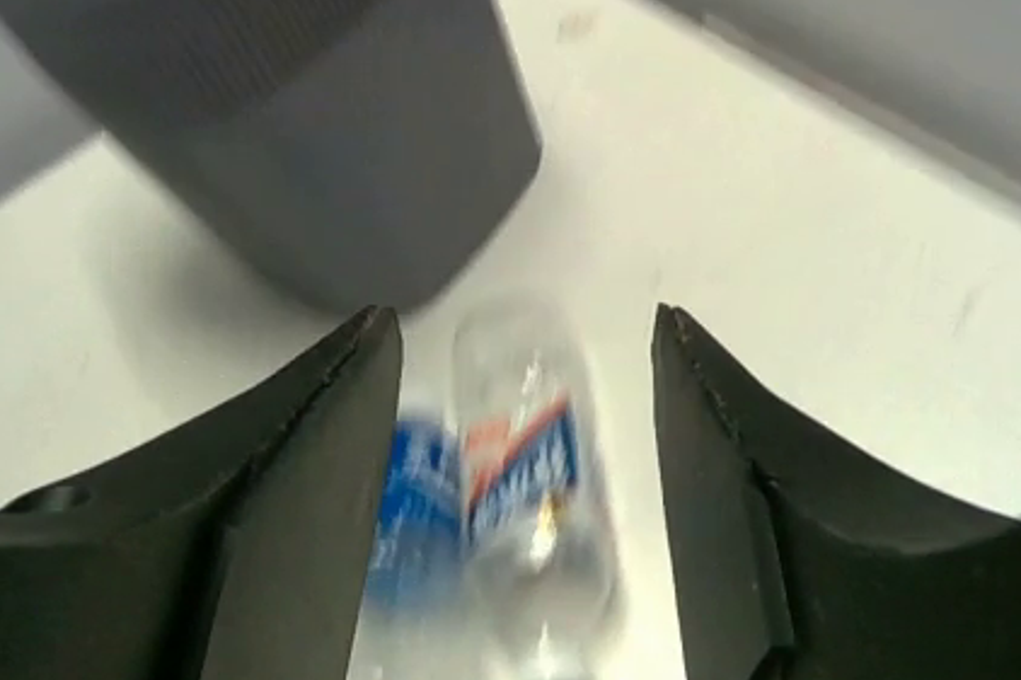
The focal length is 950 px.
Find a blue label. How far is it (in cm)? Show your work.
Pixel: (531, 468)
Edge pixels: (470, 494), (577, 444)
Size in the image = sqrt((577 - 470)^2 + (494 - 444)^2) = 118 px
Actual size ≈ 5.6 cm
Distance = focal length * actual size / size in the image = 950 * 5.6 / 118 = 45.1 cm
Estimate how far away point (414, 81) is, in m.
0.522
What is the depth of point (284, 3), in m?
0.438
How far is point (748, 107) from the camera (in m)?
0.657
